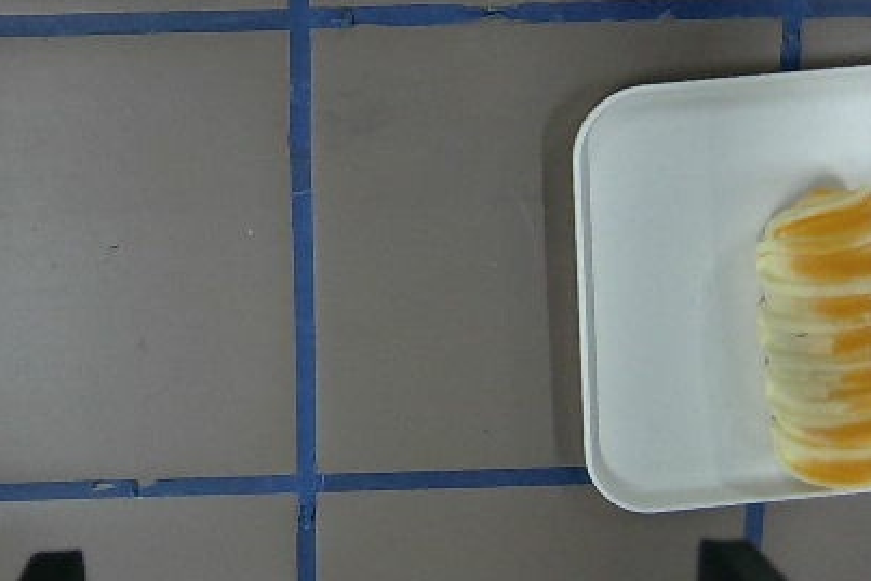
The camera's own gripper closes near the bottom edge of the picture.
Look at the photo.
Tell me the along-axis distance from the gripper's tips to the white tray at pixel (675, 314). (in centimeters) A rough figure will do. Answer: Approximately 35 cm.
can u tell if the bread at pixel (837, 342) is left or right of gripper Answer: I'd say right.
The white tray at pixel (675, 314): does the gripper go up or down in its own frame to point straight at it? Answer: You'd move down.
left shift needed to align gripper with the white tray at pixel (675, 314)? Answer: No.
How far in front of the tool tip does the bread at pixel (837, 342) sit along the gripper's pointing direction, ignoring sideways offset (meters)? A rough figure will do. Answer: 0.31 m along the approach axis.
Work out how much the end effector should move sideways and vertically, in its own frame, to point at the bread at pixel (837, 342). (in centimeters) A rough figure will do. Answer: Move 23 cm to the right and 4 cm down.
